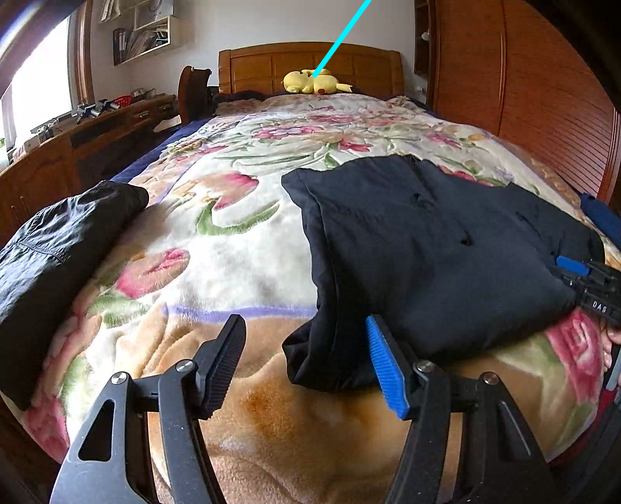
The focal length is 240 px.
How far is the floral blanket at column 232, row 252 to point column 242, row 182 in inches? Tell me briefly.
My estimate is 6.8 in.

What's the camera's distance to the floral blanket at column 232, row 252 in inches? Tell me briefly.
Close to 8.5 in.

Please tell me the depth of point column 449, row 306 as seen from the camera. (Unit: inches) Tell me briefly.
4.9 in.

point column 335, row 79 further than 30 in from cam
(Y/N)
Y

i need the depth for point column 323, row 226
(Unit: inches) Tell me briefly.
Roughly 6.6 in from the viewpoint.

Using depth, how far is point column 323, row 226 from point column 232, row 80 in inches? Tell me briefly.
Around 70.4 in, point to point.

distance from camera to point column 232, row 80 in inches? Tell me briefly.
Looks like 51.6 in.

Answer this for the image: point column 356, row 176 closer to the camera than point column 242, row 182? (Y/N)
Y

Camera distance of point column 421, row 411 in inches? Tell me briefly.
The camera is 2.1 in from point column 421, row 411.

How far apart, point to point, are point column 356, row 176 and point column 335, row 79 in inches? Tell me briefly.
Just about 58.2 in.

